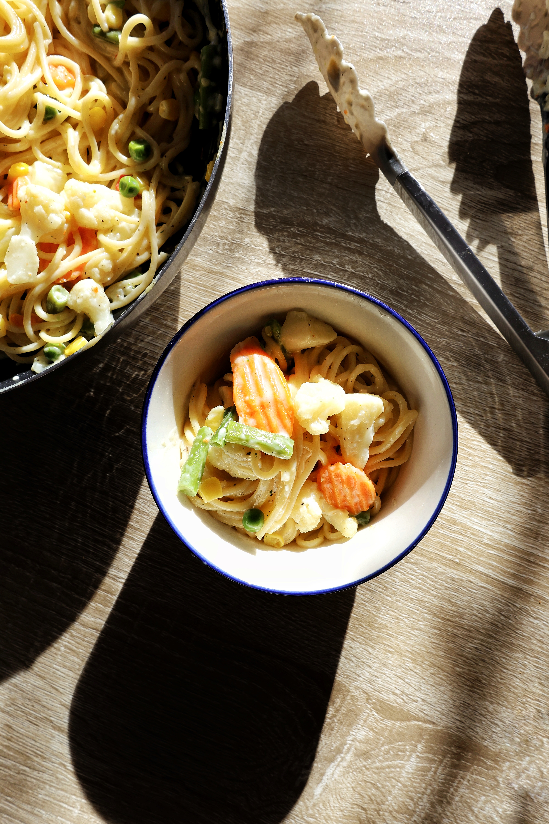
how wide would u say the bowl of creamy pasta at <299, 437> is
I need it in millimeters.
Approximately 153 mm.
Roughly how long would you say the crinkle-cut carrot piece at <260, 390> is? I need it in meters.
Approximately 0.048 m.
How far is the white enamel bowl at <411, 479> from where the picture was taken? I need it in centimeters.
Approximately 34.4 cm.
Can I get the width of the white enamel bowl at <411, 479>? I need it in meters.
Approximately 0.151 m.
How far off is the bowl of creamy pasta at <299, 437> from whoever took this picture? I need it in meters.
Approximately 0.337 m.
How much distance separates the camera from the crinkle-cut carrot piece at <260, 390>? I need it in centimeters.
Approximately 33.2 cm.
